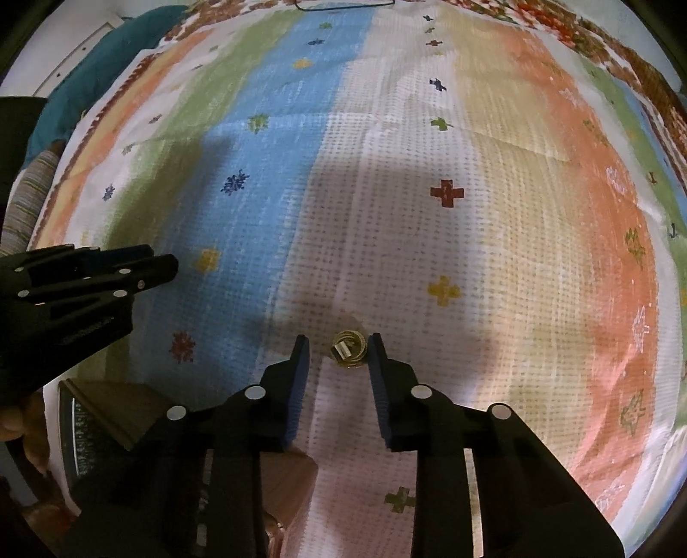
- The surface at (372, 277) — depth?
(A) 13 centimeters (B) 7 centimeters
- (A) 13 centimeters
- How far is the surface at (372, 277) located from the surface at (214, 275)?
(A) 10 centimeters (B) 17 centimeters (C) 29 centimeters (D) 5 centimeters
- (A) 10 centimeters
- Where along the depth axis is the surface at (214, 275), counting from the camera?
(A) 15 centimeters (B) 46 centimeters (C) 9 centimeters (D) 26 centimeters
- (A) 15 centimeters
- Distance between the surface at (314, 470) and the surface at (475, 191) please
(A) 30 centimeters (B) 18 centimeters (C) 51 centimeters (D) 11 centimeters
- (B) 18 centimeters
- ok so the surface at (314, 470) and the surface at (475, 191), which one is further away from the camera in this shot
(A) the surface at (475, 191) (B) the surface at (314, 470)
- (A) the surface at (475, 191)
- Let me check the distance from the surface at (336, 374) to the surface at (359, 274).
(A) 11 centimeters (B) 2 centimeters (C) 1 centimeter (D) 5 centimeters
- (D) 5 centimeters
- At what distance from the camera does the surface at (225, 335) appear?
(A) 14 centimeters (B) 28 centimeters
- (A) 14 centimeters
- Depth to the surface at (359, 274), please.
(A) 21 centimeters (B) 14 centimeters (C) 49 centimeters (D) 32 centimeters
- (B) 14 centimeters
